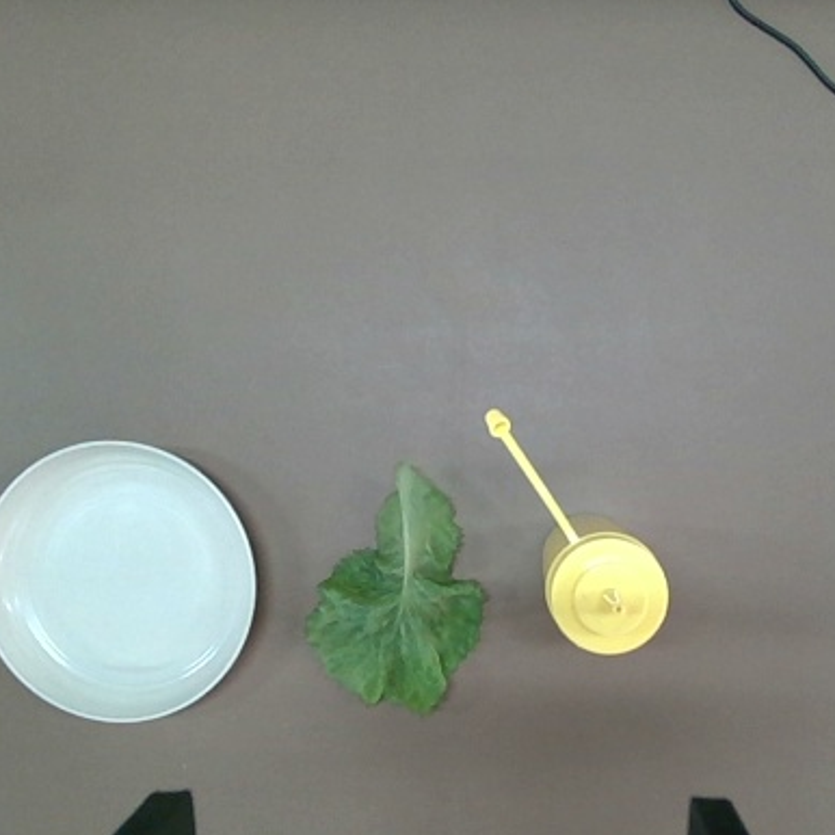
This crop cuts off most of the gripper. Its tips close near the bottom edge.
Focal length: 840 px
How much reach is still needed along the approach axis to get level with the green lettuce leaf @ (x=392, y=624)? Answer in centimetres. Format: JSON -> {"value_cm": 42}
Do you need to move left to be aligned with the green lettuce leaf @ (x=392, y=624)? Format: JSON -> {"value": true}
